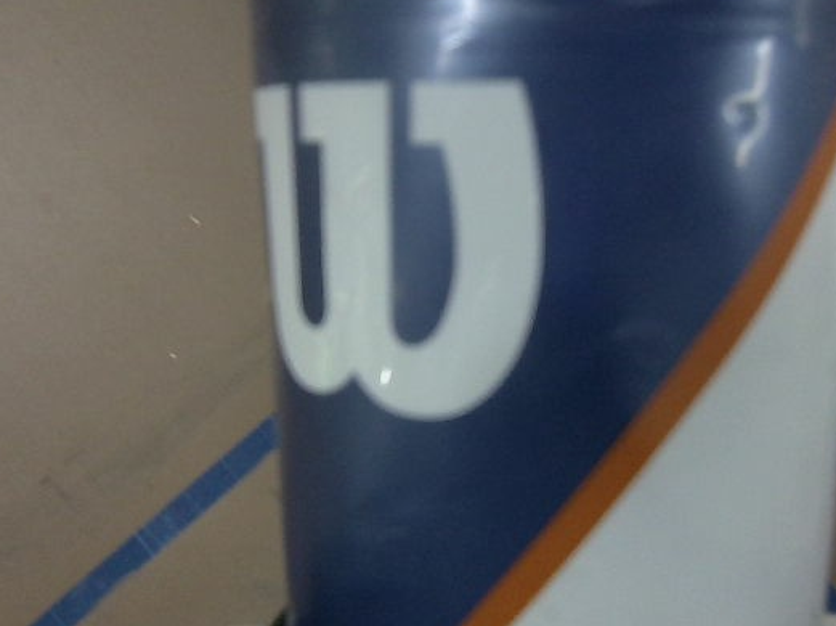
In this camera frame, the fingers aim at the bucket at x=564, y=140 once they move up.
